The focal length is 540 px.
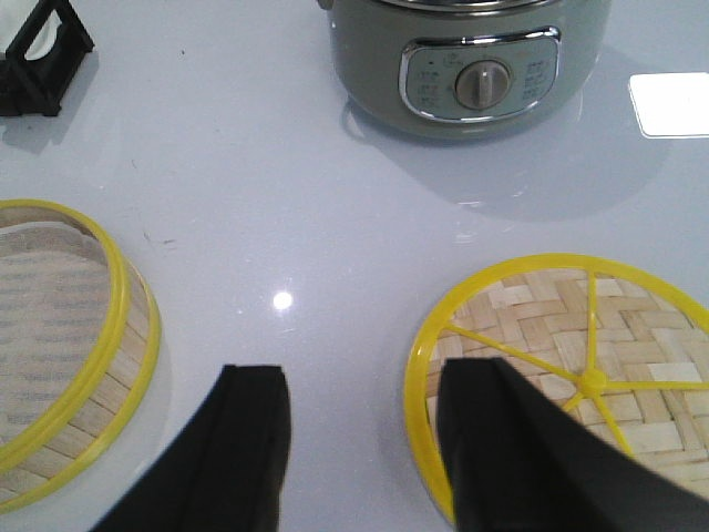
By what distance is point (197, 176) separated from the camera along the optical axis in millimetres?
508

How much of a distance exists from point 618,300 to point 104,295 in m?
0.36

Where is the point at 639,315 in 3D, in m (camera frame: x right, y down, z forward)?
(0.189, 0.041, 0.361)

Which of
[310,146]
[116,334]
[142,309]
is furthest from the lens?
[310,146]

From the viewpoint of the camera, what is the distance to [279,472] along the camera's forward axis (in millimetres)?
96

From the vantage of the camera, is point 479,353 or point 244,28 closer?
point 479,353

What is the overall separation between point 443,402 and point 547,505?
32 mm

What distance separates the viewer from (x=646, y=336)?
13.71 inches

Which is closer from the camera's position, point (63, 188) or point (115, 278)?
point (115, 278)

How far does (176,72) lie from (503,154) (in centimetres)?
36.0

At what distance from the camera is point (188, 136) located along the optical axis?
21.22 inches

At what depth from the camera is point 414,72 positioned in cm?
41.5

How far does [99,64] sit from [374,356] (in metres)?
0.47

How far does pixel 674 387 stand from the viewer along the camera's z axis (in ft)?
1.07

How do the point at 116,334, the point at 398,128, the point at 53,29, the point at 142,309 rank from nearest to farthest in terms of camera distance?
the point at 116,334
the point at 142,309
the point at 398,128
the point at 53,29

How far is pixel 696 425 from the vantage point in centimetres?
31.5

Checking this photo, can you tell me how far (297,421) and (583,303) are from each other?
0.684 feet

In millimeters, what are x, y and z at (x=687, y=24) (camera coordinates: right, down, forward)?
(341, -231, 557)

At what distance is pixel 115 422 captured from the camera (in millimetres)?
371

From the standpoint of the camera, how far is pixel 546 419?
0.281 feet

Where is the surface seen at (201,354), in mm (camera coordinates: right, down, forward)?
(-111, 75, 407)

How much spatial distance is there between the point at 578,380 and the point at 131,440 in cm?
29.5

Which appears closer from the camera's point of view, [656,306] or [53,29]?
[656,306]
